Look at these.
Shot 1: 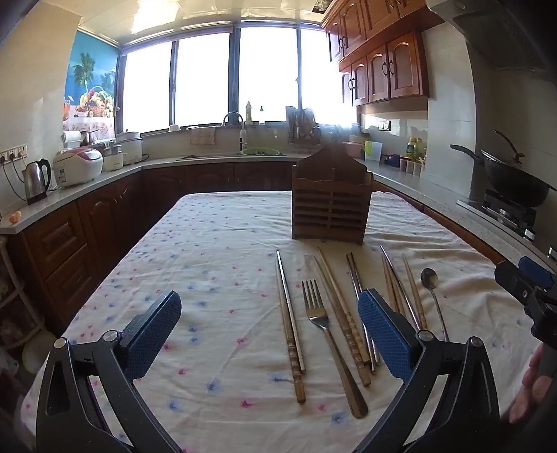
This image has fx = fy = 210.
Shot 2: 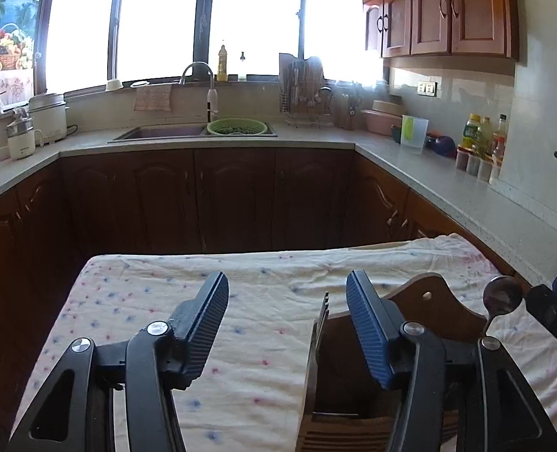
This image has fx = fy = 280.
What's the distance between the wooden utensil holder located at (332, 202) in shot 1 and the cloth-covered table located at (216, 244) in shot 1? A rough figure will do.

22 cm.

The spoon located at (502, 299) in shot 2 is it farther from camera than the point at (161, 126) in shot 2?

No.

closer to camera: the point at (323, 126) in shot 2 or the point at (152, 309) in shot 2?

The point at (152, 309) in shot 2.

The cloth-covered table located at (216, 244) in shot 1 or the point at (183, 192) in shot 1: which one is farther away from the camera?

The point at (183, 192) in shot 1.

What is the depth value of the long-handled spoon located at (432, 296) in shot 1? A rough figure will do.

23 cm.

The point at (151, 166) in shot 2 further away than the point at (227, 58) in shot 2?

No.

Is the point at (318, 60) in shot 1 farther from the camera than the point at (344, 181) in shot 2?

Yes.

